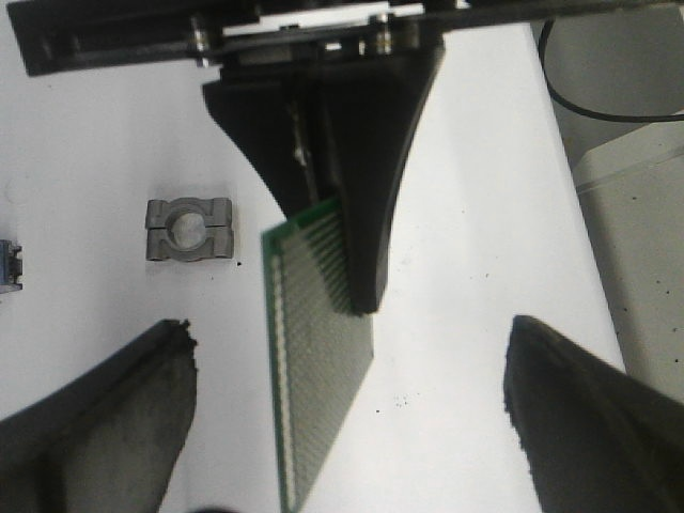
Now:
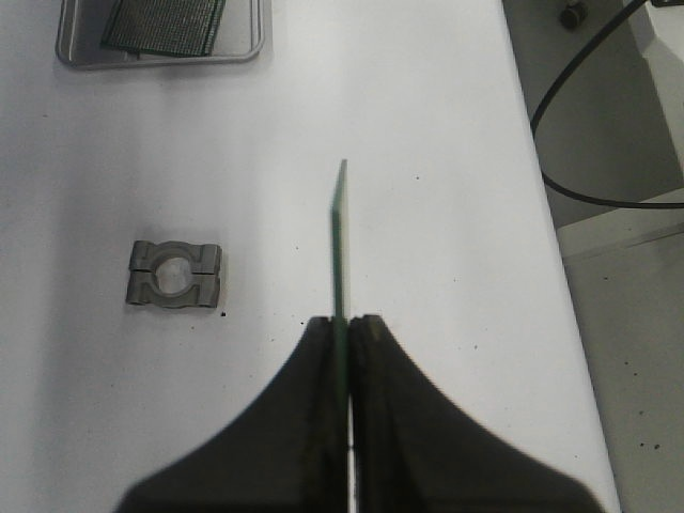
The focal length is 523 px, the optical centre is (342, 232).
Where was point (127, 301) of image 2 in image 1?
[148, 258]
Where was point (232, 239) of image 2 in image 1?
[241, 191]
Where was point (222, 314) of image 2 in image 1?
[239, 264]
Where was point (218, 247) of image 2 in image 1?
[227, 199]
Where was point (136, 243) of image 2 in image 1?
[149, 202]
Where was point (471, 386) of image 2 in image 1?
[485, 313]
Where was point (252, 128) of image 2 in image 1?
hidden
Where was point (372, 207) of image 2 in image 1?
hidden
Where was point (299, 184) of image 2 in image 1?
hidden
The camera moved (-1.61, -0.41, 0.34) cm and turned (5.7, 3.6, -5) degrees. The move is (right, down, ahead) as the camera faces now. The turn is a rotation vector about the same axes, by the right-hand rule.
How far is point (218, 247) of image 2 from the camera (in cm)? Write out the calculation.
Same point in image 1: (227, 199)
Lens distortion: small
Without the rotation = (227, 199) rotated by (-5.7, -3.6, 5) degrees = (193, 239)
Shift in x = 193 − 218 = -25 px
Pixels from centre = 193 − 342 = -149 px
Depth = (focal length × move right − pixels from centre × move ahead) ÷ shift = (523 × (-1.61) − (-149) × 0.34) ÷ (-25) = (-842.03 − (-50.66)) ÷ (-25) = -791.37 ÷ (-25) = 31.7 cm
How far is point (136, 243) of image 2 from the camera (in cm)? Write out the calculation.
Same point in image 1: (149, 202)
Lens distortion: small
Without the rotation = (149, 202) rotated by (-5.7, -3.6, 5) degrees = (112, 235)
Shift in x = 112 − 136 = -24 px
Pixels from centre = 112 − 342 = -230 px
Depth = (focal length × move right − pixels from centre × move ahead) ÷ shift = (523 × (-1.61) − (-230) × 0.34) ÷ (-24) = (-842.03 − (-78.2)) ÷ (-24) = -763.83 ÷ (-24) = 31.8 cm
